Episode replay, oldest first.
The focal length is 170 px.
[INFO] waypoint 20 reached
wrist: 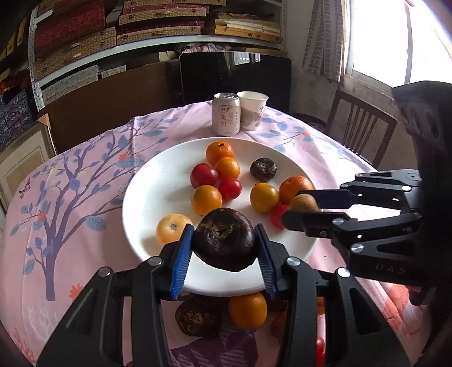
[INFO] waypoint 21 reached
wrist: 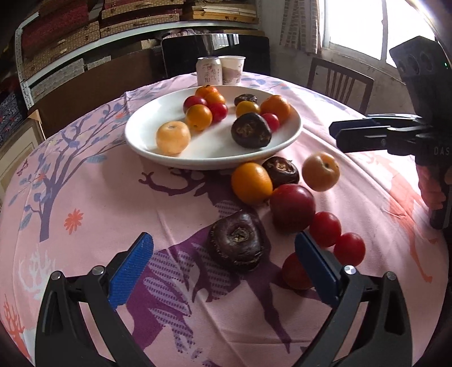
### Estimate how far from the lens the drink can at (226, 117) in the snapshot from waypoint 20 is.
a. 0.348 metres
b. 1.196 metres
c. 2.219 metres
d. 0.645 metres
a

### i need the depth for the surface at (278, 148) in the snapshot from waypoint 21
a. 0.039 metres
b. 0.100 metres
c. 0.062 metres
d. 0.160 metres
d

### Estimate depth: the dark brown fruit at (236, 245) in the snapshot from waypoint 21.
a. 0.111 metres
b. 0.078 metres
a

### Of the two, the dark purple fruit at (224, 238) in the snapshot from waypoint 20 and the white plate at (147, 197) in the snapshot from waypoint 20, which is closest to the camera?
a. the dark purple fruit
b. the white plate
a

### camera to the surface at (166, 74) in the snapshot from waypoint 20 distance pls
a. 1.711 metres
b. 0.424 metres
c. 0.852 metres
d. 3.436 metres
c

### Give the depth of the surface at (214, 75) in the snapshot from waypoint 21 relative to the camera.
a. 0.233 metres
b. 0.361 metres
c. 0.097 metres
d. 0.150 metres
b

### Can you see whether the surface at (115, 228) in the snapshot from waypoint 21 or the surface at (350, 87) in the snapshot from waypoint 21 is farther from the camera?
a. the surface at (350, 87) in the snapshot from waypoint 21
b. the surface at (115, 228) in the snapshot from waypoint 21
a

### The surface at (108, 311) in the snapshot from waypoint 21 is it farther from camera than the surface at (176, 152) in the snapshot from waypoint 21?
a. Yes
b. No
b

